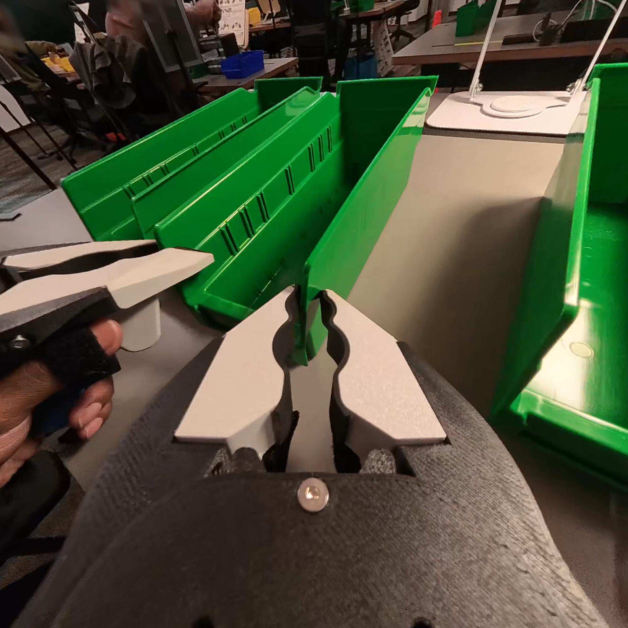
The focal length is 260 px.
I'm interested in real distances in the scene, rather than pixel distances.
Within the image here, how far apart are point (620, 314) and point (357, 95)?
0.313 meters

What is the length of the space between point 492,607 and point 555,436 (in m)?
0.112

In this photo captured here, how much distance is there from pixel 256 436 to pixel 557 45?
176.6 centimetres

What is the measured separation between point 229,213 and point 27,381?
0.147m

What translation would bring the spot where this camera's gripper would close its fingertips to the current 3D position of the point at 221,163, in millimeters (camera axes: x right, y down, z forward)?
(-82, -121, 85)

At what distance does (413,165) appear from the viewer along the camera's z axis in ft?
1.181

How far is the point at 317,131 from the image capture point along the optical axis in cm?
26.9

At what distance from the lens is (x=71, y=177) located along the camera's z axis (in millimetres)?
226

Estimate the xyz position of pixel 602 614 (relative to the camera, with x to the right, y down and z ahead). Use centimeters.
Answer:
(12.1, 12.6, 11.0)

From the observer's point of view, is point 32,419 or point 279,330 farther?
point 32,419

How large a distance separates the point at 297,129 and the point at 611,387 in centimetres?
30.0

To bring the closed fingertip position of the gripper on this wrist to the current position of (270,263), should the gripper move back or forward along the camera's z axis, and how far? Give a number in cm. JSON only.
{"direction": "forward", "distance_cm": 9.5}

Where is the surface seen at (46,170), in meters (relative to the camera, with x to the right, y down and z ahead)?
(-3.384, -1.813, 3.339)

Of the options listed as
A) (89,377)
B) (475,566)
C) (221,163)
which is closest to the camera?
(475,566)

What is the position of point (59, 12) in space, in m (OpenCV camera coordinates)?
(-3.500, -4.139, 3.622)

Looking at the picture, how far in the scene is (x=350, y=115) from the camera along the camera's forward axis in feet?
1.003

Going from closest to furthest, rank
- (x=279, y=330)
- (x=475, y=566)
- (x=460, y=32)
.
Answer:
(x=475, y=566) < (x=279, y=330) < (x=460, y=32)

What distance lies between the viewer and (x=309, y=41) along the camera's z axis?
3.031 meters

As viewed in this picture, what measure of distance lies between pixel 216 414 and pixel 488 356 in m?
0.188

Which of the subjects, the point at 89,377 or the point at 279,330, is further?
the point at 89,377

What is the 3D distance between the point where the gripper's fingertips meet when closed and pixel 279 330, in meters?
0.059

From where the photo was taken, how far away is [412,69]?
11.888ft

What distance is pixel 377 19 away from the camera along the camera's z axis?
3079 millimetres

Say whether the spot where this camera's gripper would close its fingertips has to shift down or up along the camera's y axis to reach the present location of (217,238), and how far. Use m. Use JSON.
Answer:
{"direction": "up", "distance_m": 0.040}

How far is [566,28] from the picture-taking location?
1.032 m

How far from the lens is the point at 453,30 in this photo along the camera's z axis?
4.990 feet

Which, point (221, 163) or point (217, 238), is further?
point (221, 163)
